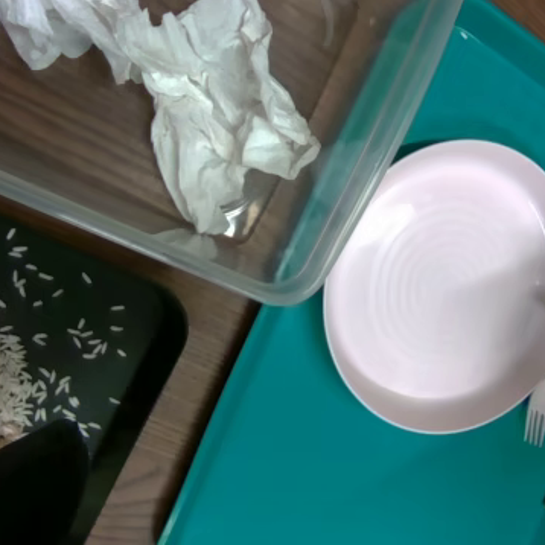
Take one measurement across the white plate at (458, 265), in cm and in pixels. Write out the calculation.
Physical size ≈ 19.3 cm
Opposite edges: (386, 420), (530, 160)
Apparent size = √((530 - 386)² + (420 - 160)²) = 297 px
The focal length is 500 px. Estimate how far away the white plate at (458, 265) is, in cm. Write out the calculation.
Distance = focal length · physical size / apparent size = 500 · 19.3 / 297 = 32.5 cm
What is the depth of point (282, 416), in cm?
30.8
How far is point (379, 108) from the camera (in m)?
0.20
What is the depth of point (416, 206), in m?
0.31
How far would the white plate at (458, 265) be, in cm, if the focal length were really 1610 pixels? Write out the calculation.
Distance = focal length · physical size / apparent size = 1610 · 19.3 / 297 = 104.6 cm
